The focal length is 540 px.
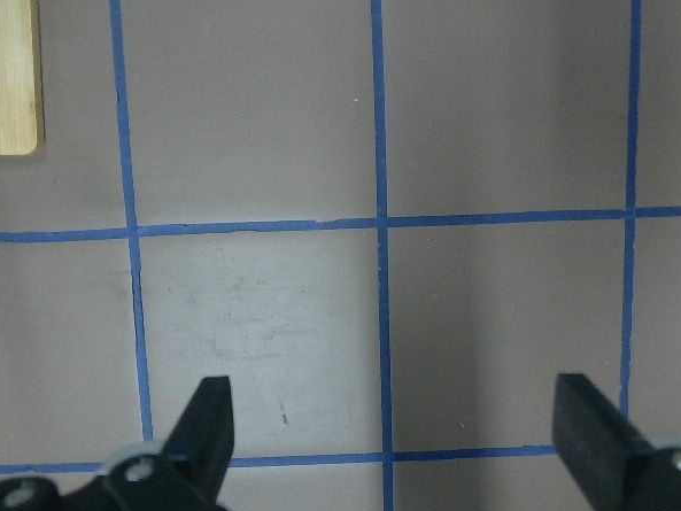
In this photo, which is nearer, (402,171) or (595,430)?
(595,430)

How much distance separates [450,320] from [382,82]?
0.236 metres

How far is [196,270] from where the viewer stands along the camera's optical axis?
519 mm

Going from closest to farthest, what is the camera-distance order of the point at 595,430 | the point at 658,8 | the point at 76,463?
the point at 595,430 < the point at 658,8 < the point at 76,463

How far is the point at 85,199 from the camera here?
0.512 m

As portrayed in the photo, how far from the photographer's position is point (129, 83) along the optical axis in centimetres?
49.9

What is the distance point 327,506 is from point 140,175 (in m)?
0.376

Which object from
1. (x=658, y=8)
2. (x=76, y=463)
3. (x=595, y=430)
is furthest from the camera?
(x=76, y=463)

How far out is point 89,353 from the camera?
1.738 ft

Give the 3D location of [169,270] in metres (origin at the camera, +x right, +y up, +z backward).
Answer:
(-0.164, -0.014, -0.519)

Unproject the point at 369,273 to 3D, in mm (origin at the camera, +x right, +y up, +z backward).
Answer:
(28, -18, -517)

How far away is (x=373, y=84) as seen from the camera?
496 millimetres

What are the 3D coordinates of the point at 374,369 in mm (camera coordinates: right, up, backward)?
(34, -112, -528)

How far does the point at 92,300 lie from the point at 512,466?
44.8 cm

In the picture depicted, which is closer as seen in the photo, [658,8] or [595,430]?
[595,430]

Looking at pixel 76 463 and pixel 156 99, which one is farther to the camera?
pixel 76 463

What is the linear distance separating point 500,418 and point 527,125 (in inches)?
11.32

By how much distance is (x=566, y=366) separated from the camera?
0.526 metres

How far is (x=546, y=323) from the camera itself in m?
0.521

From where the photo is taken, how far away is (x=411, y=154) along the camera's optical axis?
50.3 centimetres

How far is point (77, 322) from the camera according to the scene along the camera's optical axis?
0.526m

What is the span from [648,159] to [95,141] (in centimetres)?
52.0

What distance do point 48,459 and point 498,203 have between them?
0.512 m
